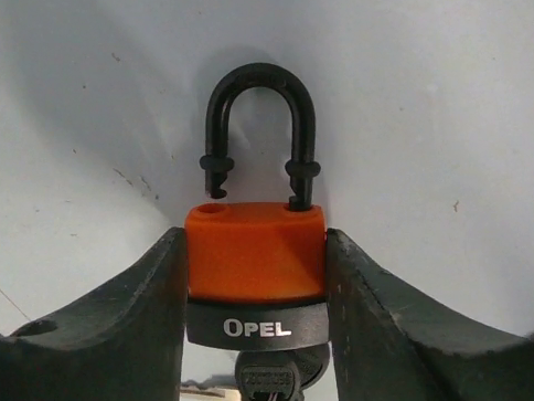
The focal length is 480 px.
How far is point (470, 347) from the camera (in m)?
0.06
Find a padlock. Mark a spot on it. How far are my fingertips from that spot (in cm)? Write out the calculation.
Where the fingertips would meet: pixel (259, 241), depth ≈ 14.9 cm
Padlock: pixel (255, 310), depth ≈ 13.7 cm
Ahead = object depth − fingertip depth = 13.7 − 14.9 = -1.2 cm
Right of the fingertips ≈ -0.1 cm
Down from the fingertips ≈ 1.9 cm
Total distance = √(ahead² + right² + down²) = √((-1.2)² + (-0.1)² + 1.9²) = 2.2 cm
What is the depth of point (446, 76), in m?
0.14
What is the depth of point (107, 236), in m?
0.16
